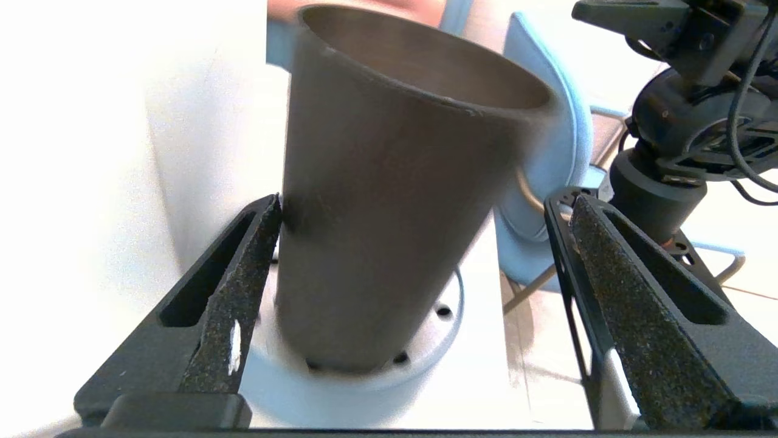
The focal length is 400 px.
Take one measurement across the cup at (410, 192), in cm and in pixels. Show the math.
Actual size ≈ 13.0 cm
Edges: (389, 361), (432, 27)
Size in the image = √((432 − 389)² + (361 − 27)²) = 337 px
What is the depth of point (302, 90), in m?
0.10
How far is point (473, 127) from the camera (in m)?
0.09
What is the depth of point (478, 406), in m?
0.22
